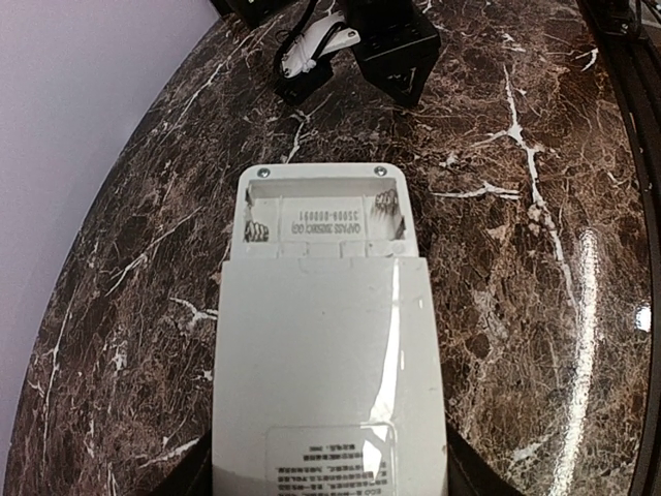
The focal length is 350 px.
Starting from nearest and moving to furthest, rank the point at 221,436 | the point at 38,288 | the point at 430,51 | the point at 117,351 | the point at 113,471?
the point at 221,436 → the point at 430,51 → the point at 113,471 → the point at 117,351 → the point at 38,288

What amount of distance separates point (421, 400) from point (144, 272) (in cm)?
37.0

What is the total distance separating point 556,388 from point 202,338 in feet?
0.922

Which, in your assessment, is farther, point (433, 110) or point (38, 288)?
point (38, 288)

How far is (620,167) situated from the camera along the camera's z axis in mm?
216

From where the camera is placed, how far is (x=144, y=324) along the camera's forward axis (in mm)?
333

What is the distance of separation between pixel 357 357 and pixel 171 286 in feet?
1.012

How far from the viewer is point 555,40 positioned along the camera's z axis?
0.297 meters

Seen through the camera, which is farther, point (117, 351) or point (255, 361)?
point (117, 351)

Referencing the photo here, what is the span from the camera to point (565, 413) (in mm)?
169

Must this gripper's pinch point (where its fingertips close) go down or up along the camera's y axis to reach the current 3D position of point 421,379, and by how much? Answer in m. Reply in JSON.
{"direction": "up", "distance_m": 0.024}

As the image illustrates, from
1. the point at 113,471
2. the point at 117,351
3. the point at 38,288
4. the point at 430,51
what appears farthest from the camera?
the point at 38,288

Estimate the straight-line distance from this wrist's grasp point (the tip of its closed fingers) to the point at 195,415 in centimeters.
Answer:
22.2

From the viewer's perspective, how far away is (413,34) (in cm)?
22.5

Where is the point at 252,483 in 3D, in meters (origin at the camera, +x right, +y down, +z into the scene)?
(-0.015, 0.051, 0.065)

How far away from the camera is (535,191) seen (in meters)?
0.240

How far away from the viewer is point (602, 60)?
0.262 meters

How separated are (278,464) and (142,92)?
0.708 m

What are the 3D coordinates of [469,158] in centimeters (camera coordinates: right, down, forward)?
(12.5, -7.7, 27.6)

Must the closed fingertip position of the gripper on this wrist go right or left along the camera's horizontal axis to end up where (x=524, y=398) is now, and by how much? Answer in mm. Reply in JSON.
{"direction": "right", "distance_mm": 125}

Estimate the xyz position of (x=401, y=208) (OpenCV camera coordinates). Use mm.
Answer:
(22, -11, 96)

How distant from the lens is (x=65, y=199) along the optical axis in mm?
477

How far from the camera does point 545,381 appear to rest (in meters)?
0.184

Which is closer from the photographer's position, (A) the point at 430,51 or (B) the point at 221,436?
(B) the point at 221,436

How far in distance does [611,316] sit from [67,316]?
0.594 meters

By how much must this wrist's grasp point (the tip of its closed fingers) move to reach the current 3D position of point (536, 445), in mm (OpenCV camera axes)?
(131, 68, 76)

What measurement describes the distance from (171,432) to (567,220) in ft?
1.209
